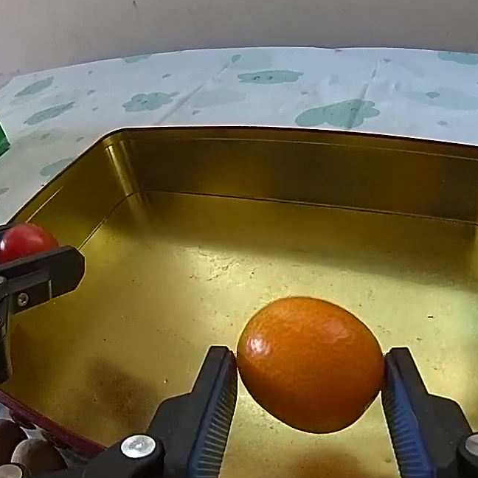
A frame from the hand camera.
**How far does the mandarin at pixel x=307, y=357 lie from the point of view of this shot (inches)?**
4.0 inches

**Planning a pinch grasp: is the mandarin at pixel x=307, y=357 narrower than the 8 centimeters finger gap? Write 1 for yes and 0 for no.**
1

